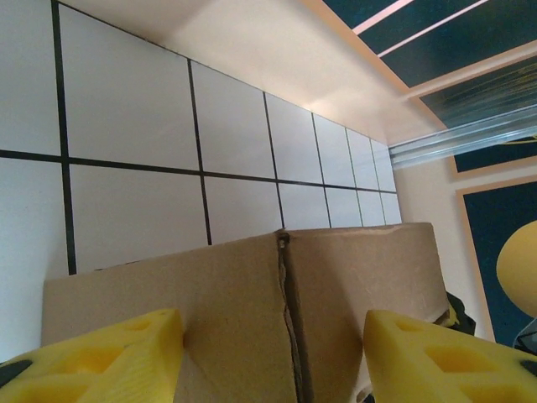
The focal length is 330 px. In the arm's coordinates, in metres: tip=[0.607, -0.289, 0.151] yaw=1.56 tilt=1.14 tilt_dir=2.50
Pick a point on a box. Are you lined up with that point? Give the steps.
Box: at (361, 276)
Spot straight below the gripper: (271, 324)
Error right in the image ≈ 0.022 m
Error up in the image ≈ 0.014 m
Image right, in the arm's axes = (cos(yaw), sin(yaw)) = (cos(1.56), sin(1.56)) = (0.011, 1.000)
Image up, in the arm's axes = (-sin(yaw), cos(yaw)) = (-1.000, 0.011)
Move = error right * image right + error up * image up = 0.022 * (0.011, 1.000) + 0.014 * (-1.000, 0.011) = (-0.014, 0.022) m
New position = tip + move = (0.607, -0.289) + (-0.014, 0.022) = (0.593, -0.267) m
Length of the move = sqrt((-0.014)^2 + 0.022^2) = 0.026 m
Lined up (within 0.02 m)? 0.026 >= 0.02, so no
